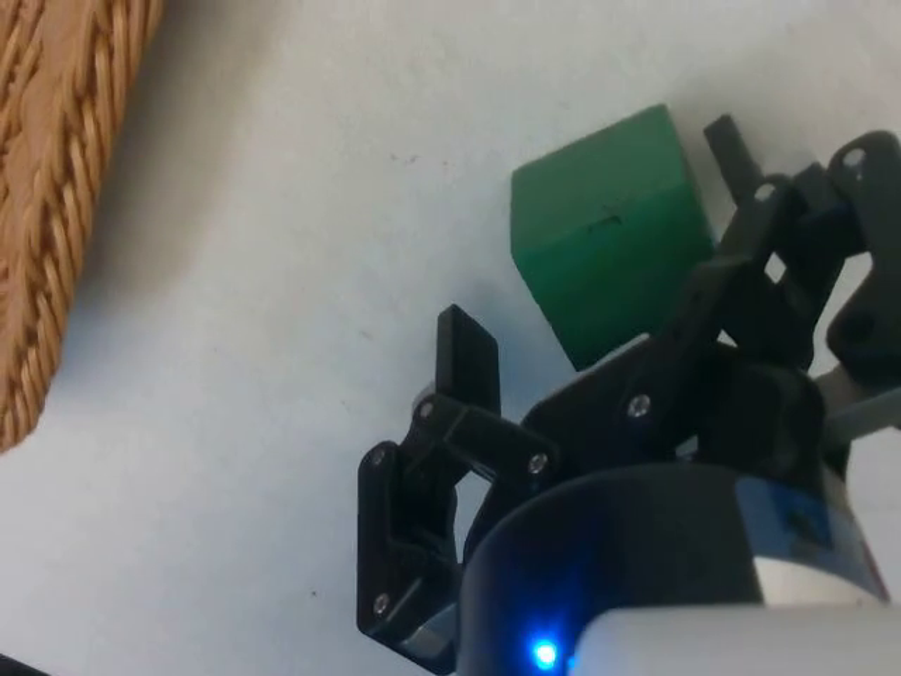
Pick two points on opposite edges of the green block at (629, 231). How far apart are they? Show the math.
Actual span ~ 5.0 cm
Opposite edges: (524, 280), (699, 200)
Span in pixels = sqrt((699 - 524)**2 + (280 - 200)**2) = 192 px
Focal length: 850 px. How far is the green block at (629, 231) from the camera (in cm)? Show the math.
Depth = focal length * actual span / span in pixels = 850 * 5.0 / 192 = 22.1 cm
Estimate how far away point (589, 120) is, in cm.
25.7
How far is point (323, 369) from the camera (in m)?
0.328
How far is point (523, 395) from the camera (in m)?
0.329
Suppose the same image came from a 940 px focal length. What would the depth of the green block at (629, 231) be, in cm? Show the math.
Depth = focal length * actual span / span in pixels = 940 * 5.0 / 192 = 24.5 cm
